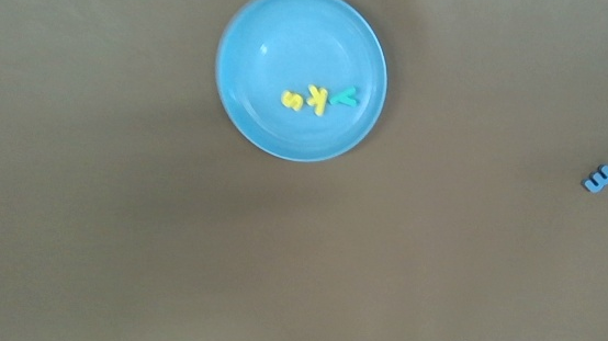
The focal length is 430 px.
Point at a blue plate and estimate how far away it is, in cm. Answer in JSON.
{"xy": [293, 40], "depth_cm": 50.2}
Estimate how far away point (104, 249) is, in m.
0.613
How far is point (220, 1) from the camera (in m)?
0.493
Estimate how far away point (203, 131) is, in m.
0.548
